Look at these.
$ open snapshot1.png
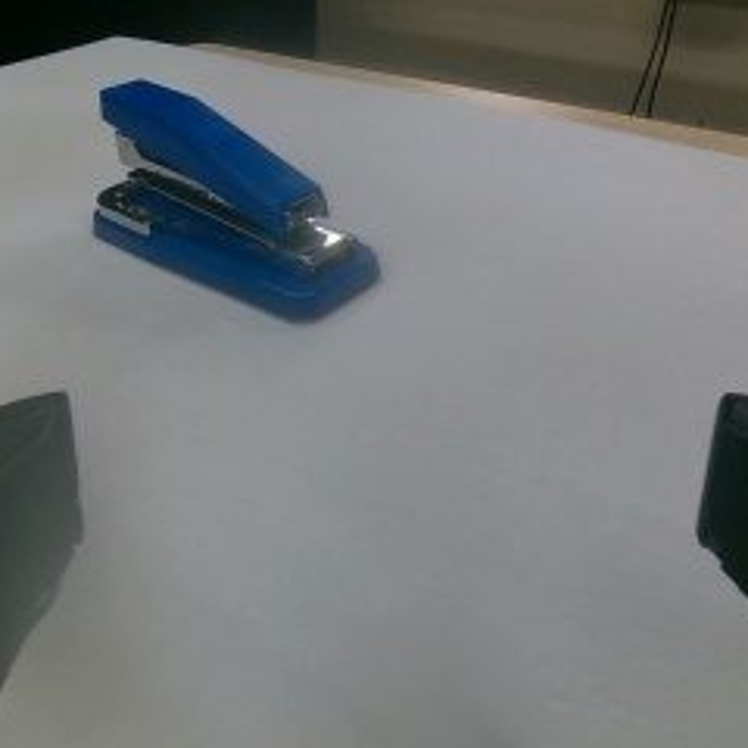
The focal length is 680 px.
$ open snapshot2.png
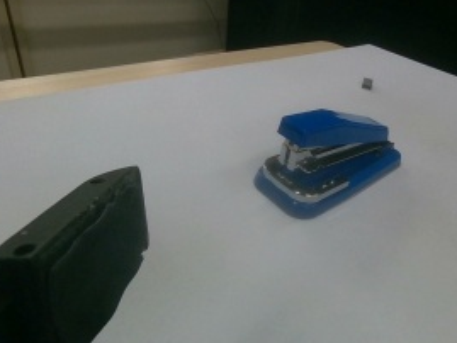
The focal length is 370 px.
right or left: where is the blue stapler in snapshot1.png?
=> Left.
